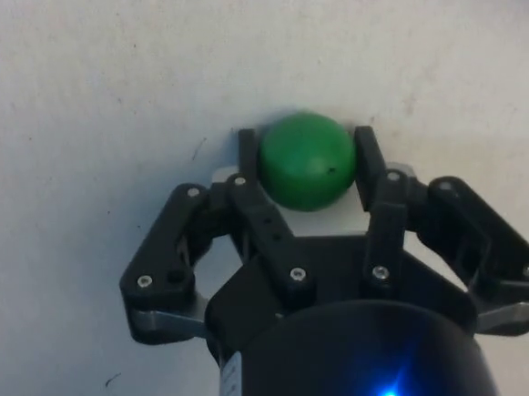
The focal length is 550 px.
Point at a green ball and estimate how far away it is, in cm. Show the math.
Location: (304, 161)
Edges: (307, 112), (307, 211)
Apparent size = 211 − 112 = 99 px
Physical size ≈ 4.2 cm
Depth = focal length × physical size / apparent size = 550 × 4.2 / 99 = 23.3 cm
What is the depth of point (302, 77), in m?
0.239
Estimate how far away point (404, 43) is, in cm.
23.3
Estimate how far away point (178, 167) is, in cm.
26.2
